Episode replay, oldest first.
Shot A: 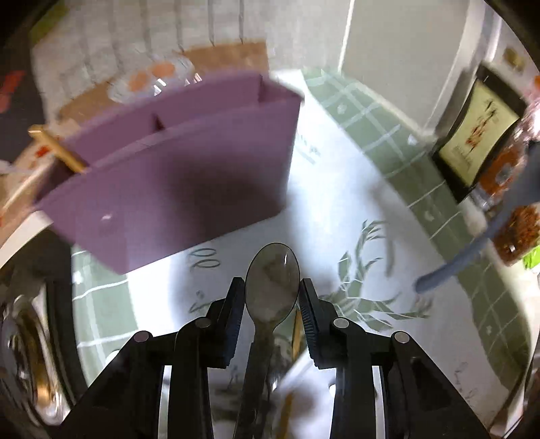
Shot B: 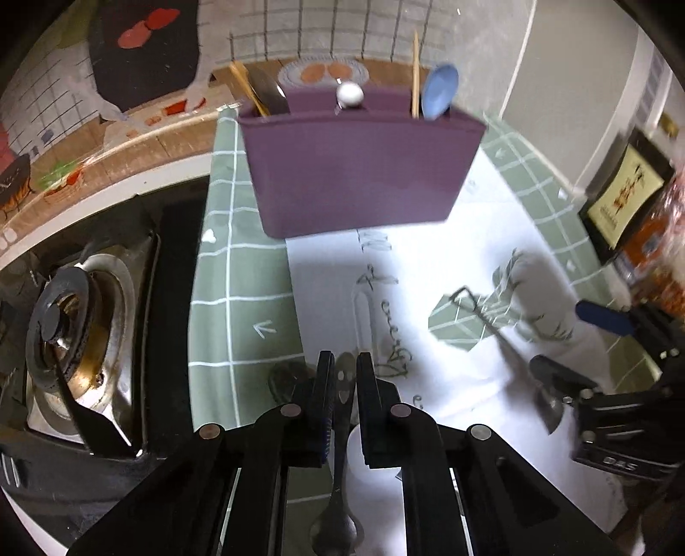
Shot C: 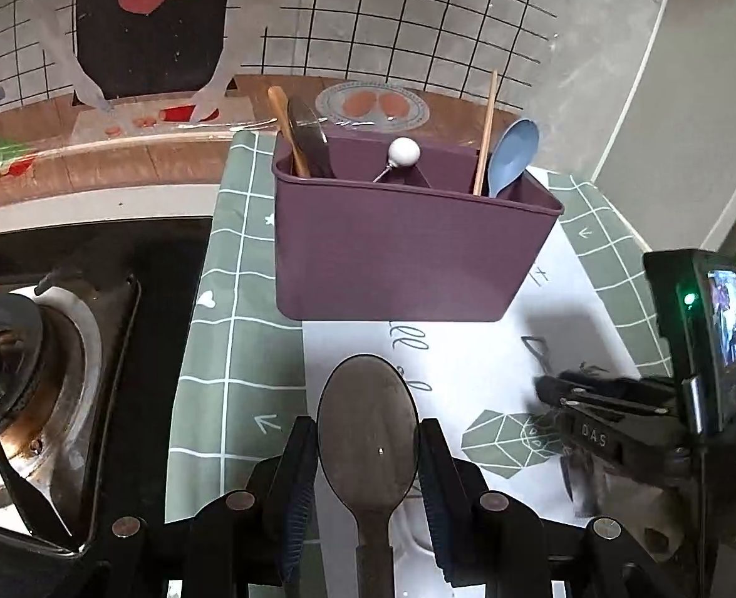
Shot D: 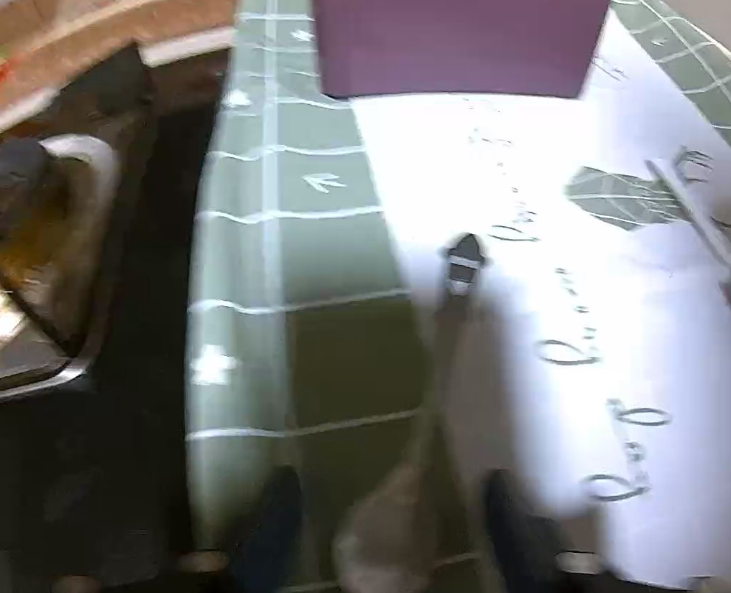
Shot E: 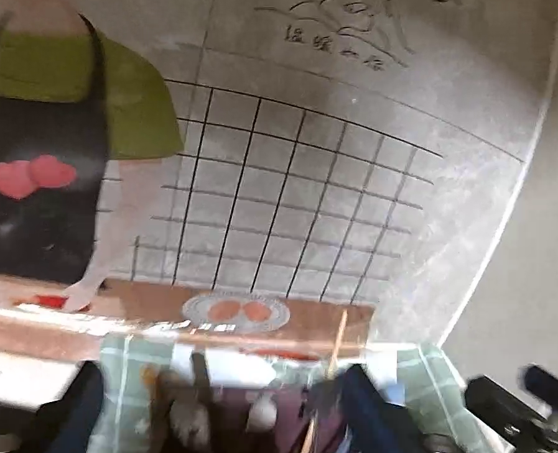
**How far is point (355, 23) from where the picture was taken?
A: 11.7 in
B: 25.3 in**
A

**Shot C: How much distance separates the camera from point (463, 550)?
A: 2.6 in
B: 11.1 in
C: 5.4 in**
A

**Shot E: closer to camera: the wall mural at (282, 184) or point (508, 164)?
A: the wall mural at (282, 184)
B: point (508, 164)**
A

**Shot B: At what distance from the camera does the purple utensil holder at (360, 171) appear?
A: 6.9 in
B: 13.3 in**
A

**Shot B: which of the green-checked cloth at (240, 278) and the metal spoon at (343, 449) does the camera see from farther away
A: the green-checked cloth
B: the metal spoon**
A

